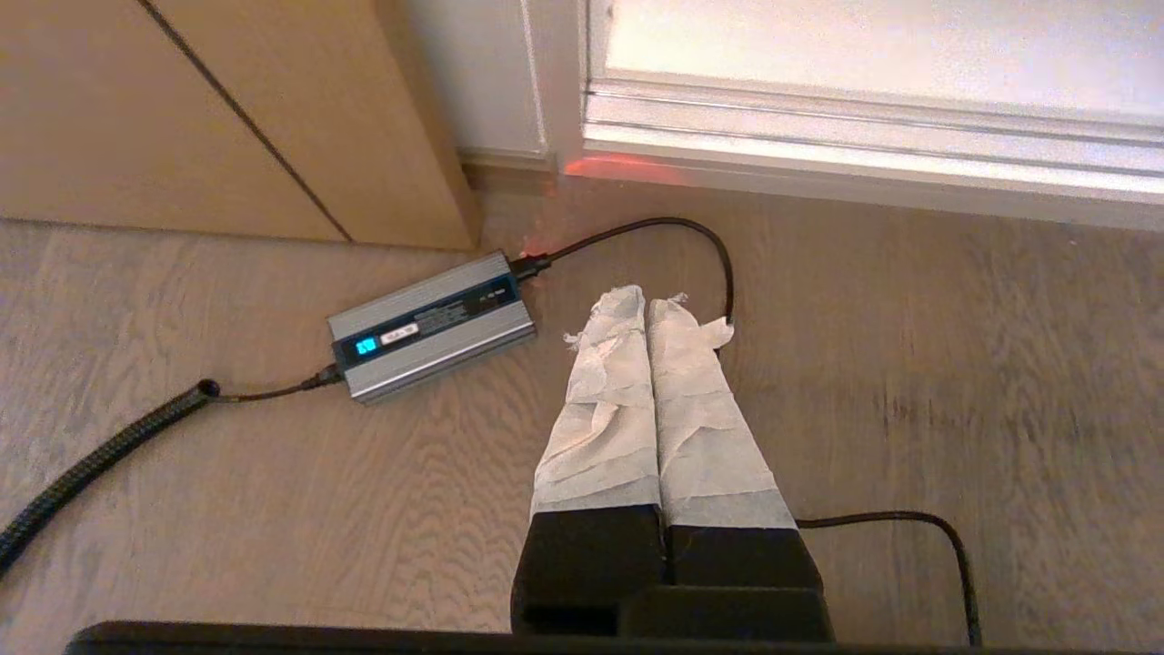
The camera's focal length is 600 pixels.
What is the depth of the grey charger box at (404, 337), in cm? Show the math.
Real size ~ 22.6 cm
Edge pixels: (338, 364), (518, 292)
Apparent size = sqrt((518 - 338)**2 + (364 - 292)**2) = 194 px
Depth = focal length * real size / apparent size = 600 * 22.6 / 194 = 69.9 cm
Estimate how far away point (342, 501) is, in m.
0.71
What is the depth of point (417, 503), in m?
0.71
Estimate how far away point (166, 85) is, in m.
0.50
